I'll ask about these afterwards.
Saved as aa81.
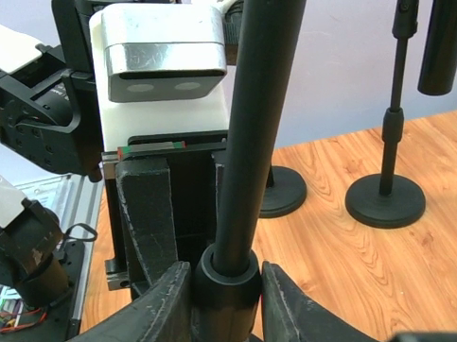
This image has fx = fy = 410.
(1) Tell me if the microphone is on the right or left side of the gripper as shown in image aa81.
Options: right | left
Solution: right
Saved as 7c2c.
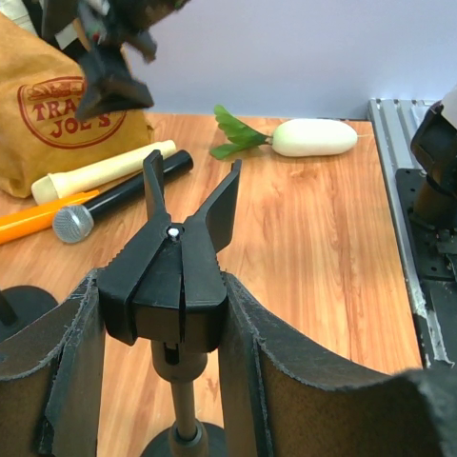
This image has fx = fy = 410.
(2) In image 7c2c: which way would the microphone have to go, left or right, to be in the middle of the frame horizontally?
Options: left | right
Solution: right
